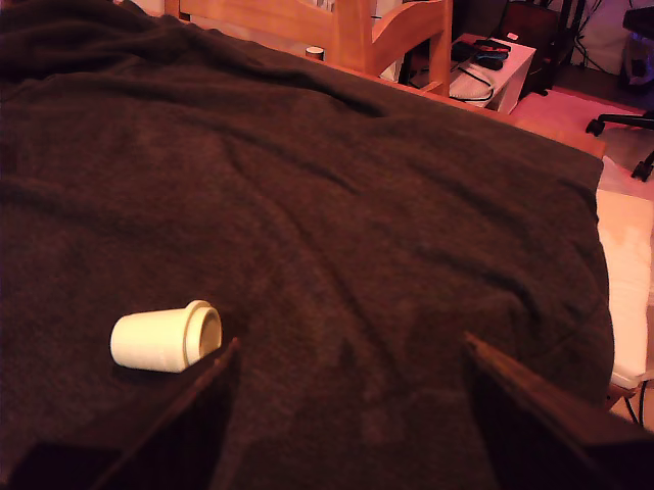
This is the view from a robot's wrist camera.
How far does pixel column 37, row 215 lie from the point of view of this shot?
about 0.302 meters

Check whether the distance from the camera to pixel column 520, row 462 is below 0.2 meters. Write 1 for yes and 0 for no.
1

Tell me which of pixel column 419, row 233 and pixel column 319, row 100 is more distant from the lens.
pixel column 319, row 100

how much deeper in the frame is pixel column 620, row 69 than pixel column 103, row 27
about 1.811 meters

Guess how far pixel column 504, row 456 is from the lens.
about 0.102 meters

How distant is pixel column 620, row 69 from pixel column 103, row 27?
about 2.571 meters

Roughly how far is pixel column 319, row 100 from pixel column 419, row 233 in the actual scene?
about 0.213 meters

